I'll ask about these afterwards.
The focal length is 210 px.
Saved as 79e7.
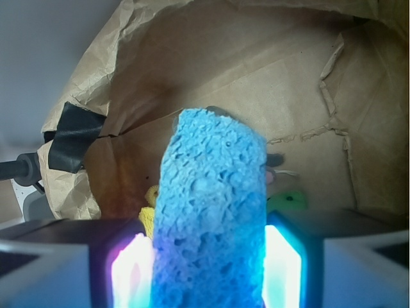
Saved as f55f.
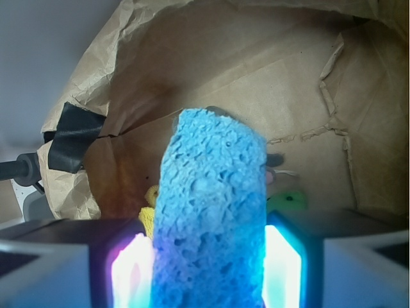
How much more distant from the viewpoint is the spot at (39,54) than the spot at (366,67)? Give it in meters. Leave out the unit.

0.044

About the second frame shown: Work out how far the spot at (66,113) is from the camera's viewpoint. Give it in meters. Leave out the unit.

0.117

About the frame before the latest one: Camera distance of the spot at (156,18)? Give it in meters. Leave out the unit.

0.111

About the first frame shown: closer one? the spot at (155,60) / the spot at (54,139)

spot at (54,139)

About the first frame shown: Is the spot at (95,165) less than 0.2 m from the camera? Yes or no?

Yes

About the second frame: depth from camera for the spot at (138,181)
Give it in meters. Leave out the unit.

0.224

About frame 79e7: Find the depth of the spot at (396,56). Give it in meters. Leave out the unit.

0.134

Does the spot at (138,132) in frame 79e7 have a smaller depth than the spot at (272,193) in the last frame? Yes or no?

No

